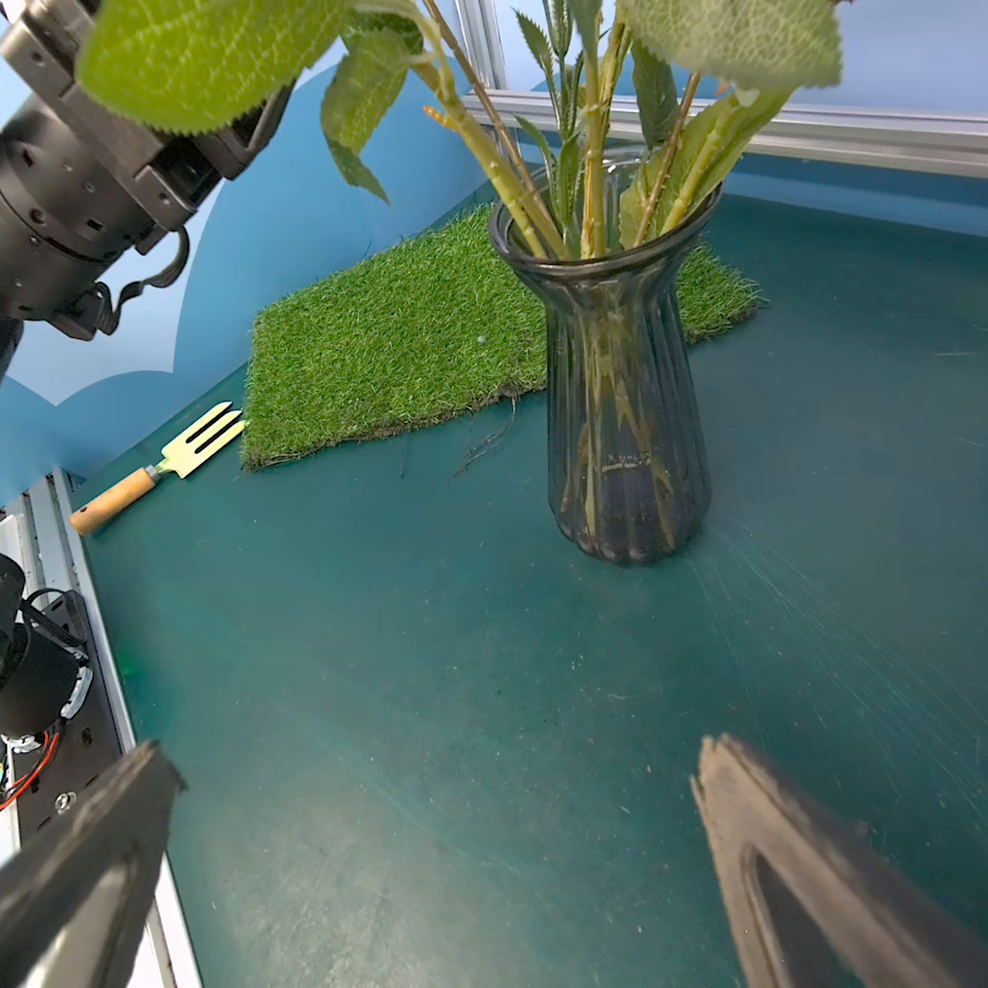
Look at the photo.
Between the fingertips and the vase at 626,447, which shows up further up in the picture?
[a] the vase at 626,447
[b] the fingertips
[a] the vase at 626,447
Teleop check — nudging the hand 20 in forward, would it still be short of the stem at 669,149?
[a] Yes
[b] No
[b] No
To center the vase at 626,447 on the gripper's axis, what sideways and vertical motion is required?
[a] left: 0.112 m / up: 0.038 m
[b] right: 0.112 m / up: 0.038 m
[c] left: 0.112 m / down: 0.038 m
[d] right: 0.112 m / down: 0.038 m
[d] right: 0.112 m / down: 0.038 m
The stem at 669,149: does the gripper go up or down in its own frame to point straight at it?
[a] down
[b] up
[b] up
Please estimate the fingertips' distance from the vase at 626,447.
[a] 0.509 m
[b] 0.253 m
[b] 0.253 m
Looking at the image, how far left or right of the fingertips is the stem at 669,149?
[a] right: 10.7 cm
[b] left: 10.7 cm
[a] right: 10.7 cm
